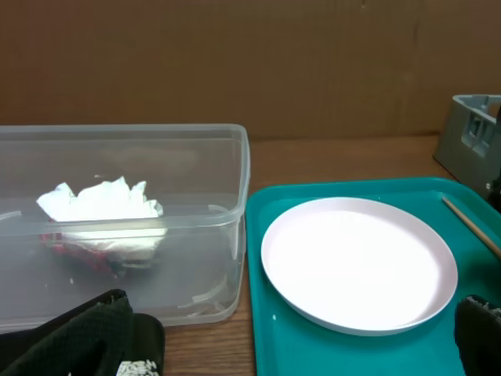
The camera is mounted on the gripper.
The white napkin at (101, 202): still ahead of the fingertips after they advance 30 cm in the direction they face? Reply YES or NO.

NO

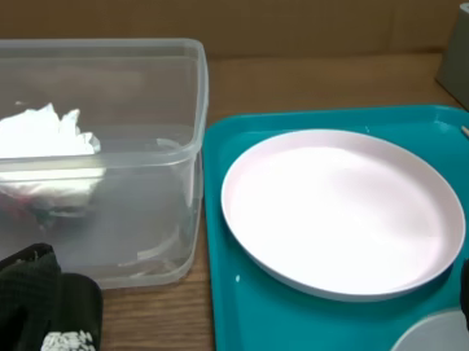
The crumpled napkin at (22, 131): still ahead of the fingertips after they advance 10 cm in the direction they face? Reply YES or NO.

YES

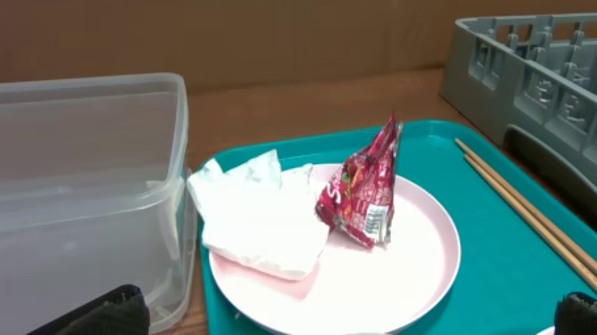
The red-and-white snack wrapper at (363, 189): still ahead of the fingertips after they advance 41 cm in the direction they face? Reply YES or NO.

NO

